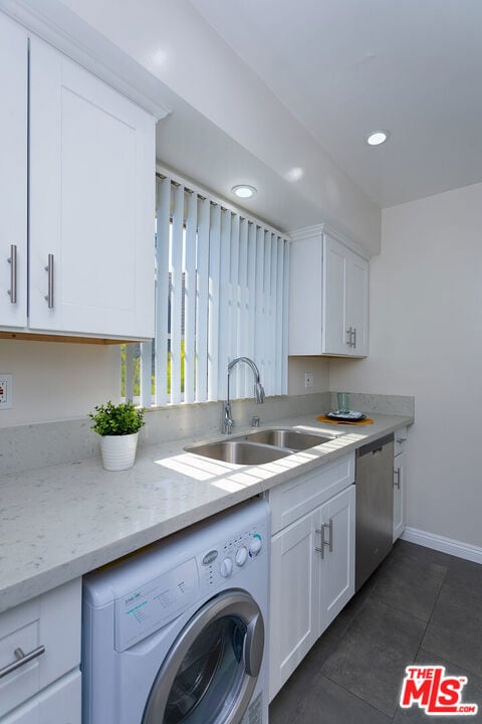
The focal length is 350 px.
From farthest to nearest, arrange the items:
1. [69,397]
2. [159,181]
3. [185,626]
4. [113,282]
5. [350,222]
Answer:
[350,222] > [159,181] > [69,397] > [113,282] > [185,626]

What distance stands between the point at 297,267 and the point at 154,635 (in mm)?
2104

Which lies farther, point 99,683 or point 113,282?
point 113,282

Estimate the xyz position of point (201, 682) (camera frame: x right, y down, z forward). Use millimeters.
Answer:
(-124, 997, 1077)

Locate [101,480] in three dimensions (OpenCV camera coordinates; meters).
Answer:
(-0.45, 0.38, 1.12)

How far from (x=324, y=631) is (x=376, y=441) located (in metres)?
0.99

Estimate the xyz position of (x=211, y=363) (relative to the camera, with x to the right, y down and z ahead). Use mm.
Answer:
(-161, 8, 1880)

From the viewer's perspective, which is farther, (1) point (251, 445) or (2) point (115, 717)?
(1) point (251, 445)

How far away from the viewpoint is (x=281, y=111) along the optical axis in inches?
64.4

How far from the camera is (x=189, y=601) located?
2.86 ft

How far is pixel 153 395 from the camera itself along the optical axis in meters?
1.61

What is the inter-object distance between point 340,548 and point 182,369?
1165mm

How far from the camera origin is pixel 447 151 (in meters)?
2.03

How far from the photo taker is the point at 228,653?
1.12m

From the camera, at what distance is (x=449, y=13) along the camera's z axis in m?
1.25

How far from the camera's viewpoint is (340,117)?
5.74ft

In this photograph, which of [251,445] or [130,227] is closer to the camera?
[130,227]

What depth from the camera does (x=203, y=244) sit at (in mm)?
1778

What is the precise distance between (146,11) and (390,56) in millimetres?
996

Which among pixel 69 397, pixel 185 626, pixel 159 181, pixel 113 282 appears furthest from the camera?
pixel 159 181

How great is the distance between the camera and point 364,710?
1.30m

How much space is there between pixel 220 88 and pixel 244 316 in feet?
3.55

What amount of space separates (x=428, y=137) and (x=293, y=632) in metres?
2.51
